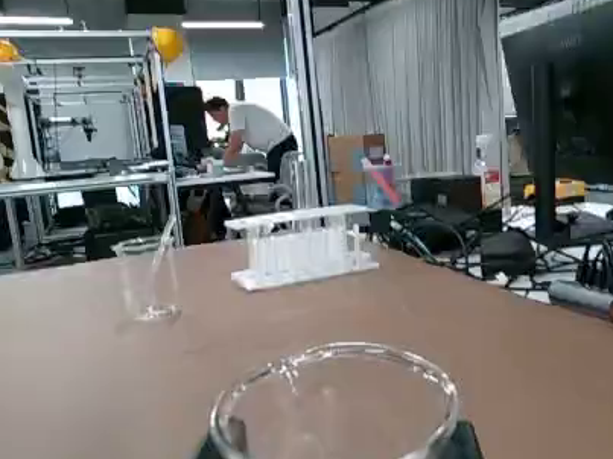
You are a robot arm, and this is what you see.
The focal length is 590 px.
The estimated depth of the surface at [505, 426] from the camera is 41.0cm.
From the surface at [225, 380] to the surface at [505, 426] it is 26.2cm.
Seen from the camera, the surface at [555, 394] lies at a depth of 44.6cm.
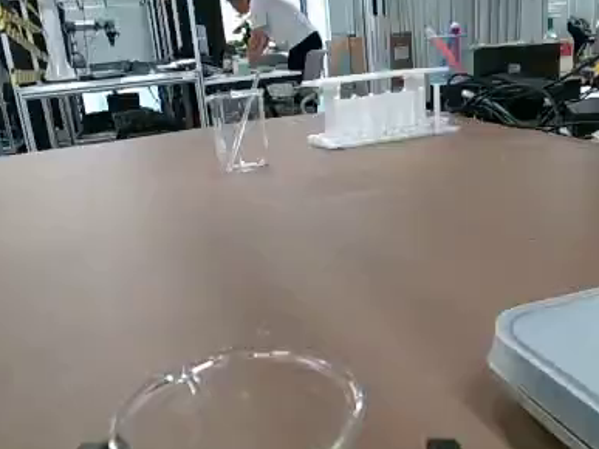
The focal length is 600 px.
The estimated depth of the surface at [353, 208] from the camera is 56.4cm.
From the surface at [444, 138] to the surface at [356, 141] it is 13.0cm.
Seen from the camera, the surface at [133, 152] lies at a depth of 104.9cm.
